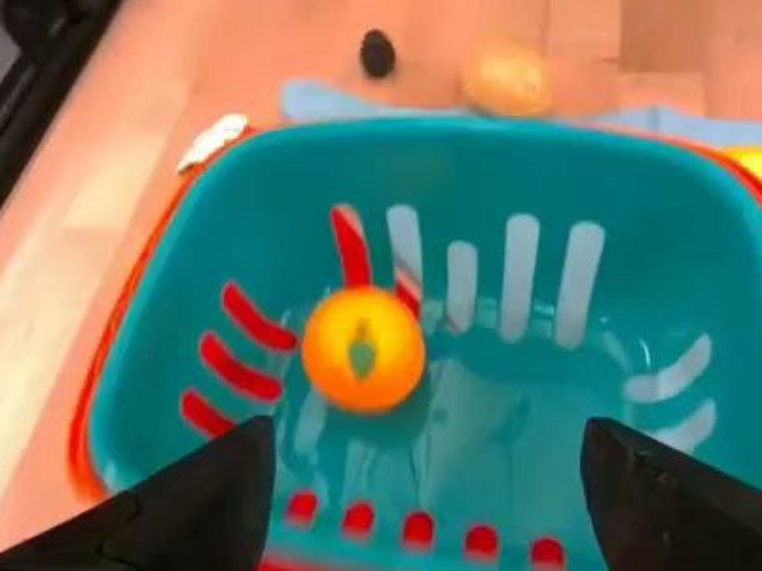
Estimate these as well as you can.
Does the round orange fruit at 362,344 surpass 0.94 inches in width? Yes.
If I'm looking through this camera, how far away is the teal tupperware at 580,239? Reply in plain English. Maybe 10.0 inches.
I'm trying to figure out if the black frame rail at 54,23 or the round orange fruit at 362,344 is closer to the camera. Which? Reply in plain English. The round orange fruit, I think.
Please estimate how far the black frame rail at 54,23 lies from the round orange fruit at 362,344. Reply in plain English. Close to 16.0 inches.
